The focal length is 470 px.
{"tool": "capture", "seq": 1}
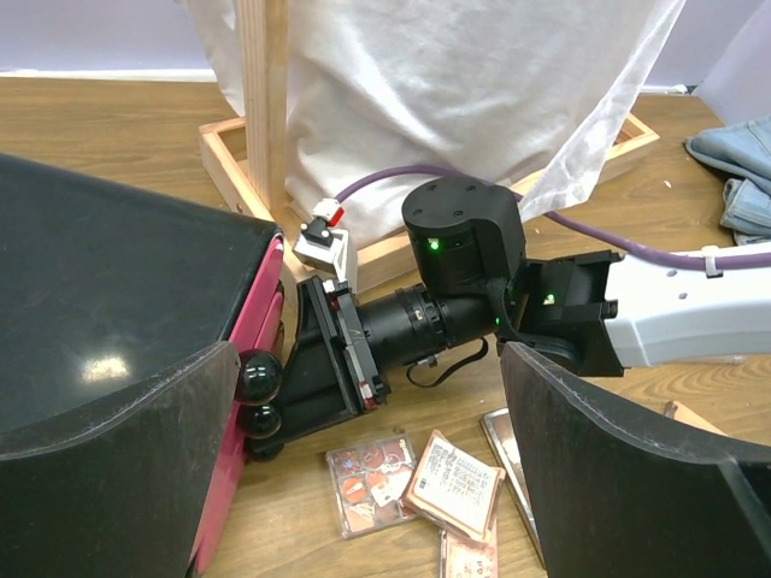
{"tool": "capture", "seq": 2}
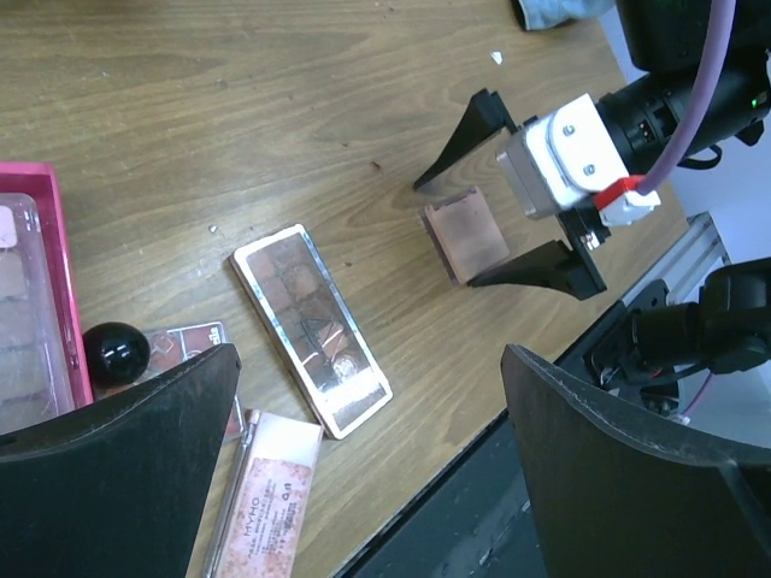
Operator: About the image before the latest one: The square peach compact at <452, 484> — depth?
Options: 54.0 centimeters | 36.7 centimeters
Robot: 36.7 centimeters
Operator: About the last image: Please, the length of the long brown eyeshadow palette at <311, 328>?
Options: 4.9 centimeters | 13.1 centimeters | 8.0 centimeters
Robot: 13.1 centimeters
